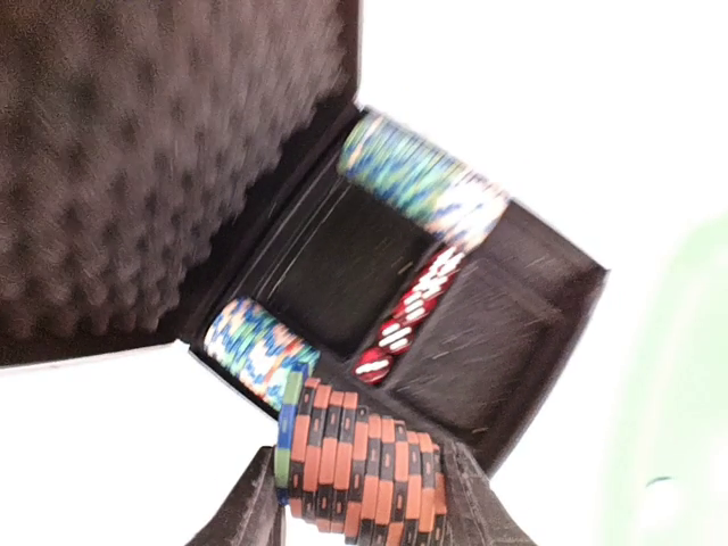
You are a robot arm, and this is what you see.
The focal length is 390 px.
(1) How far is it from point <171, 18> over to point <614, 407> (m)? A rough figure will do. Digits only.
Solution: 0.33
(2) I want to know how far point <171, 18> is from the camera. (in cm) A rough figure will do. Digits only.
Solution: 9
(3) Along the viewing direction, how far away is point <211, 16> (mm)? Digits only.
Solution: 102
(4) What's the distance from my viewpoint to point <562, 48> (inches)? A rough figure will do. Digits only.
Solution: 11
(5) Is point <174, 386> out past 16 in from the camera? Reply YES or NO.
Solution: NO
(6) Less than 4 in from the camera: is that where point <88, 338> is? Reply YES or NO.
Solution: NO
